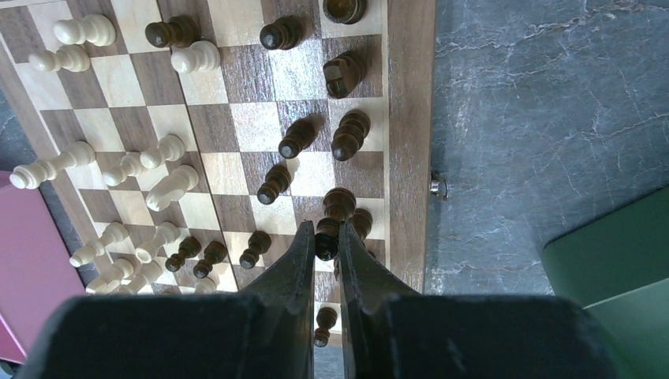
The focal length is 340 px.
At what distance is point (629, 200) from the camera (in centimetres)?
20.0

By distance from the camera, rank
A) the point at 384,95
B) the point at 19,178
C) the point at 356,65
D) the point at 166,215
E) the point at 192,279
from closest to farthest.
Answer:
the point at 356,65
the point at 384,95
the point at 19,178
the point at 166,215
the point at 192,279

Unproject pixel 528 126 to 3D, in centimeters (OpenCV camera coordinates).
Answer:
(11.2, -3.6, 19.3)

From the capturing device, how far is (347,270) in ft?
0.305

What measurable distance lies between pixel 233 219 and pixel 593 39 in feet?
0.768

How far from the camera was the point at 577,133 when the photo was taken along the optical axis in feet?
0.621

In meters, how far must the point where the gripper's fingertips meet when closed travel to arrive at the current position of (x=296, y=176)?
0.072

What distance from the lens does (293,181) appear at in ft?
0.707

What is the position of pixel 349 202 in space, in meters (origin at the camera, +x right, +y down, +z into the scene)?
(0.008, 0.006, 0.163)

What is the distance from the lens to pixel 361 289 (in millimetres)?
78

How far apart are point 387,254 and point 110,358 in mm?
206

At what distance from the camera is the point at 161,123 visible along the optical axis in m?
0.216

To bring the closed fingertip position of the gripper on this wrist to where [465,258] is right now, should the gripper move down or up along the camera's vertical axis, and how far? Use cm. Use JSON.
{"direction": "down", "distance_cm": 3.2}

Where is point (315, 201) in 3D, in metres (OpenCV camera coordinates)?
(-0.011, 0.007, 0.219)

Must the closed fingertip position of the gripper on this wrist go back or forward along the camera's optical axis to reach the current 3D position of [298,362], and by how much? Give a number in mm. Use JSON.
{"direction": "back", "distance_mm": 87}

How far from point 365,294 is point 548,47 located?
0.567ft

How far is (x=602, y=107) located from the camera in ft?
0.593

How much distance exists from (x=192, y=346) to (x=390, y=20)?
0.166 meters

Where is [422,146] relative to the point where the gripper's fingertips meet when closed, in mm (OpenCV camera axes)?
(51, -42, 38)

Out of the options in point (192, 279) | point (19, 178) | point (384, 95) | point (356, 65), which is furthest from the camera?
point (192, 279)

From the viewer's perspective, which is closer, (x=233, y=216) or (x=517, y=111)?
(x=517, y=111)

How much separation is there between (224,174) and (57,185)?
0.500 feet

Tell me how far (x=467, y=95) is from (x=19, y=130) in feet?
1.143

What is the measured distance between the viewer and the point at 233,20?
17.7 cm

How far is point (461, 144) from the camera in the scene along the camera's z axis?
0.206 metres

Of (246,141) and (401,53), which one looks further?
(246,141)

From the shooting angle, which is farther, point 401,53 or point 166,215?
point 166,215
